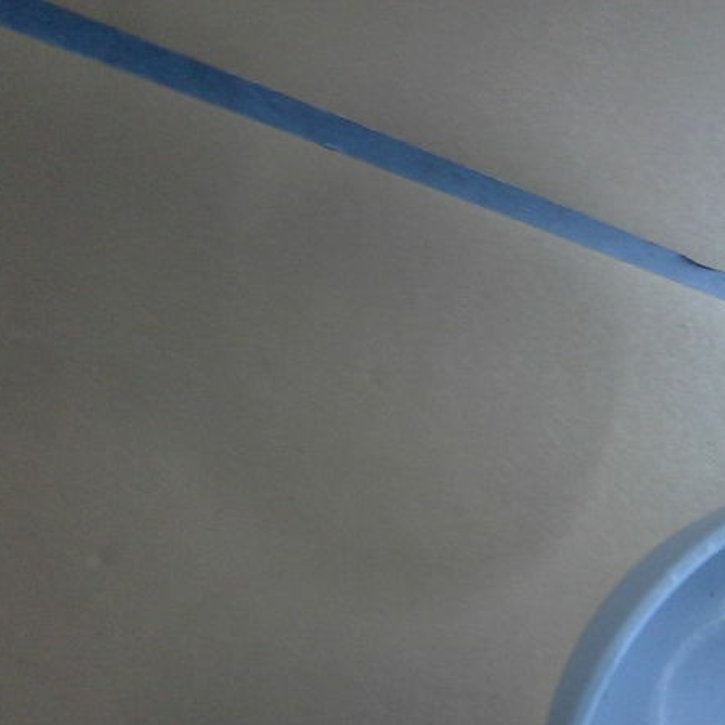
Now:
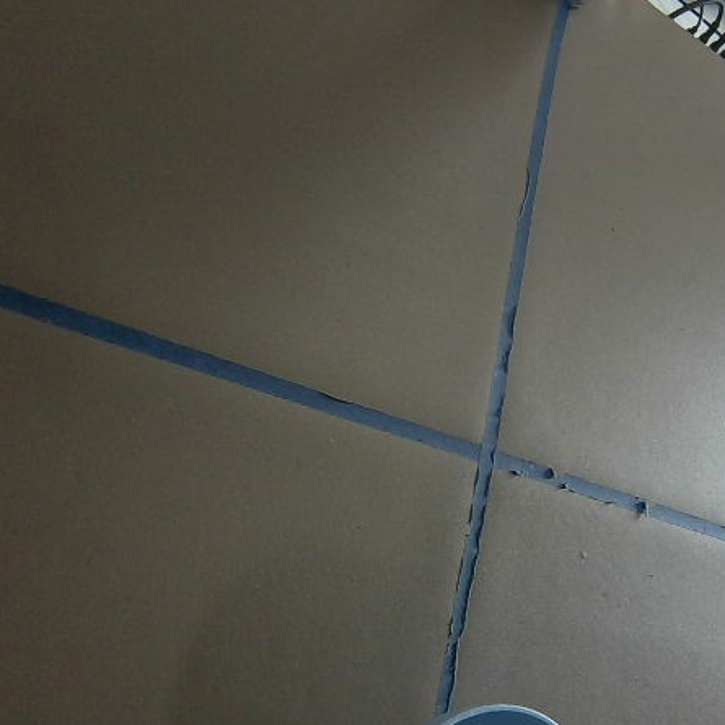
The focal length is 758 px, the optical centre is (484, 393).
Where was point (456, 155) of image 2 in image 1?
out of view
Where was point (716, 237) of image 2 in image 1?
out of view
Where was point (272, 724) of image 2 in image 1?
hidden
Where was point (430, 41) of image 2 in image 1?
out of view
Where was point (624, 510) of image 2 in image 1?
out of view
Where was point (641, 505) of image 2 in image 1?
out of view
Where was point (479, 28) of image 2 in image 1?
out of view
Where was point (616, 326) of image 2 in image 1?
out of view
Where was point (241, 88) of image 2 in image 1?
out of view
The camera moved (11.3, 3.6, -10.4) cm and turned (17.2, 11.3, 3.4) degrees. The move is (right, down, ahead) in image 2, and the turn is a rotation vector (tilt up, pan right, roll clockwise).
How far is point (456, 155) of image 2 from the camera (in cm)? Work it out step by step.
Same point in image 1: out of view, so can't triangulate
Depth ~ 45.9 cm
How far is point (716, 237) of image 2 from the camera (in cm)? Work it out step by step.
Same point in image 1: out of view, so can't triangulate
Depth ~ 57.7 cm
